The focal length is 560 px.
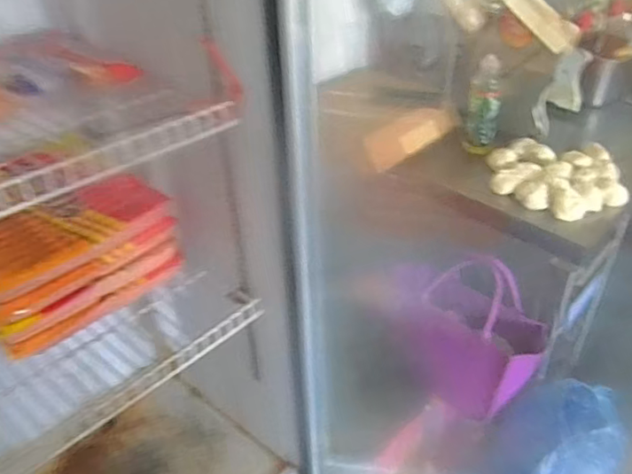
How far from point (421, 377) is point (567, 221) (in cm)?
45.5

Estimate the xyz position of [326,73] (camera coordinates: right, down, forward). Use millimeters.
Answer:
(41, -474, 1648)

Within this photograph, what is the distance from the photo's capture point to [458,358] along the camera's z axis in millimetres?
1154

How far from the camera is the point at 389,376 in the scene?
1.203m

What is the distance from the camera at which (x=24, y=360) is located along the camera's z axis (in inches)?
32.03

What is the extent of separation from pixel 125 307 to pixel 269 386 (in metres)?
0.308

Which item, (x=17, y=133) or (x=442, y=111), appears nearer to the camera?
(x=17, y=133)

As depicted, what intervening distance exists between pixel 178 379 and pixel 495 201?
2.665 ft

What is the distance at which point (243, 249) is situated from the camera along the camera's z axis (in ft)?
2.872

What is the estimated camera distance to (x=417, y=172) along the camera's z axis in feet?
4.035

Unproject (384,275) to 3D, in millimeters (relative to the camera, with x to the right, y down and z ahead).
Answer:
(143, 79, 1123)

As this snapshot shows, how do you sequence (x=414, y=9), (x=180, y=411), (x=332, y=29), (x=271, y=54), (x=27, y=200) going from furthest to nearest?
(x=332, y=29) → (x=414, y=9) → (x=180, y=411) → (x=271, y=54) → (x=27, y=200)

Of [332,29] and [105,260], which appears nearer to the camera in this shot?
[105,260]

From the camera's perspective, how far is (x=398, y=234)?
3.614 feet

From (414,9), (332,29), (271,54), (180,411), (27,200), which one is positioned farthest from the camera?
(332,29)

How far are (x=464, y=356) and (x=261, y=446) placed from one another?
457 mm

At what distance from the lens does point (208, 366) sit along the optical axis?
3.761 feet

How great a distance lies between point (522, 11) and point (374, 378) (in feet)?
2.792

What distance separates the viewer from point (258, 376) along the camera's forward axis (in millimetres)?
1062

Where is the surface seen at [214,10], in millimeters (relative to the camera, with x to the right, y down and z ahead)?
(-108, -255, 659)

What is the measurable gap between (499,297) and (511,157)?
40.2cm

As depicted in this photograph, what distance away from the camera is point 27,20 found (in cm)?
92.5

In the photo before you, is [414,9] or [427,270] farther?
[414,9]
